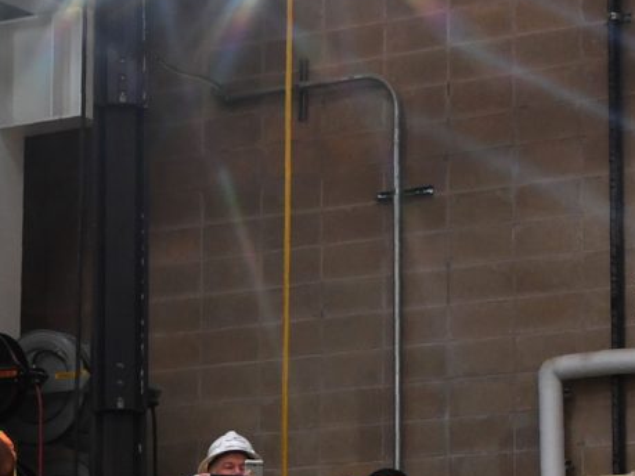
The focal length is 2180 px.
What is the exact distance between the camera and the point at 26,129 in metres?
15.4

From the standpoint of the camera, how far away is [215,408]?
15.0 meters

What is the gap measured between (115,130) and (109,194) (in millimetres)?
355

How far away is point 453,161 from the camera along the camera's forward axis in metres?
14.4

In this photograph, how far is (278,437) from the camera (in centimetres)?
1471

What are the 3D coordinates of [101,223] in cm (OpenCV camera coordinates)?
(-120, -8, 1208)

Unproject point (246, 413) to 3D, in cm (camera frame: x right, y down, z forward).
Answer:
(-48, 119, 1485)

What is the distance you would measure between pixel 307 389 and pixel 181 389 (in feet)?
3.23

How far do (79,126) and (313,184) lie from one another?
167 centimetres

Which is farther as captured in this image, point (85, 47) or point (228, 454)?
point (85, 47)

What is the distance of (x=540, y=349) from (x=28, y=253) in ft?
13.9

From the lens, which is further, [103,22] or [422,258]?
[422,258]

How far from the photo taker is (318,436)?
14.5 m

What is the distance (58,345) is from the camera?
1470 cm

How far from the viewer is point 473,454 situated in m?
13.9

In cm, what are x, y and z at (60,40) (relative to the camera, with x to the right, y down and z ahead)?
(-179, -137, 1517)

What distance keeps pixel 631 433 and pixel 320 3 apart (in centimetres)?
385

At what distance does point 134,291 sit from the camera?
1197 cm

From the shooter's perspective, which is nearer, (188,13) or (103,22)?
(103,22)

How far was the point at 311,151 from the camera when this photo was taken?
592 inches

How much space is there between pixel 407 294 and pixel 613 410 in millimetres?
1701
